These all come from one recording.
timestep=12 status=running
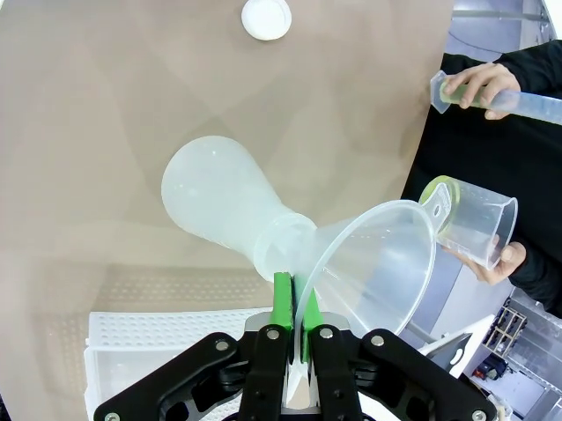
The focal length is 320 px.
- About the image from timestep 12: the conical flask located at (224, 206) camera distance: 23.3 cm.
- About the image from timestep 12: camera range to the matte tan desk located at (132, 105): 26.6 cm.
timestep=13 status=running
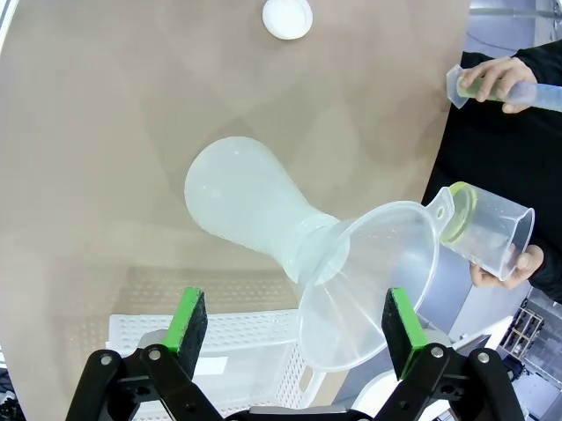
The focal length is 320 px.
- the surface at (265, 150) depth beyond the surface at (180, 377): 24.6 cm.
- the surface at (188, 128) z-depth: 29.3 cm.
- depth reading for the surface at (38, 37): 19.2 cm.
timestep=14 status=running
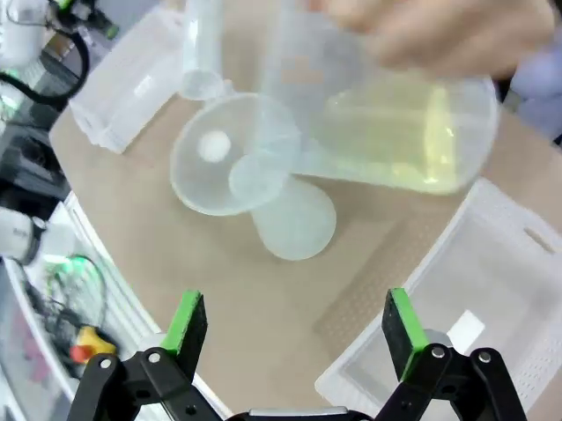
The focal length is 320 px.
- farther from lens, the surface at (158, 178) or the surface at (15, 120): The surface at (15, 120).
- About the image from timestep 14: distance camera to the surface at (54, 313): 66.5 cm.
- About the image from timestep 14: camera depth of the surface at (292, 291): 40.5 cm.
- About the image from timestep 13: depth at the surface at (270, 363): 45.7 cm.
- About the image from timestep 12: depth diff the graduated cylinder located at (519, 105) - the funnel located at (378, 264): 14.3 cm.
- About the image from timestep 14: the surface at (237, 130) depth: 26.5 cm.
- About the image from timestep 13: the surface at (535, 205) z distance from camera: 43.8 cm.
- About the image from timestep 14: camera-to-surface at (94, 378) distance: 7.6 cm.
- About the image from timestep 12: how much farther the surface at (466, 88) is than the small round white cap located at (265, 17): 8.0 cm.
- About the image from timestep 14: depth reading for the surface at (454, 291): 34.5 cm.
